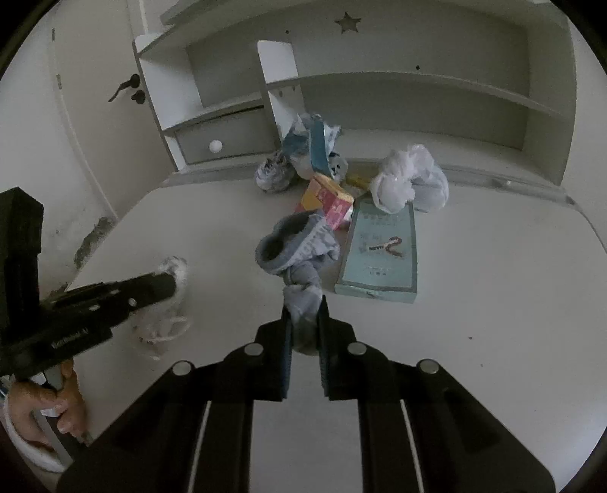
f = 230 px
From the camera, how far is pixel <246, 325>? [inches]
6.8
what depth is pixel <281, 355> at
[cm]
7.5
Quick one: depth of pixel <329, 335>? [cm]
8.6
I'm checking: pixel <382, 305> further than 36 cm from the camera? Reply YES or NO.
NO.
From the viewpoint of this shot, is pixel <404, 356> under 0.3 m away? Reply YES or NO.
YES.
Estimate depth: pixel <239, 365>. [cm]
6.5
